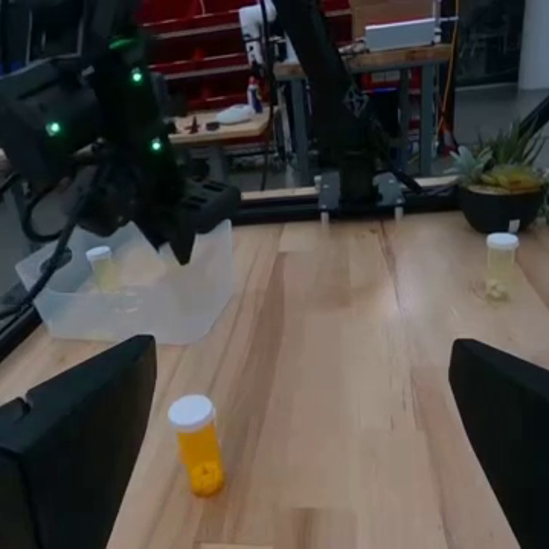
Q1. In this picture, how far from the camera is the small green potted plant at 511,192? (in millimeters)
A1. About 585 mm from the camera.

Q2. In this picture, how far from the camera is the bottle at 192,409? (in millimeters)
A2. About 287 mm from the camera.

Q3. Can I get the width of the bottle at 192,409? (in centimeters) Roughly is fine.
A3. Around 2 cm, I'd say.

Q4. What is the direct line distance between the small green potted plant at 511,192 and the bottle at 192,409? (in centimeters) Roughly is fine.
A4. roughly 48 cm

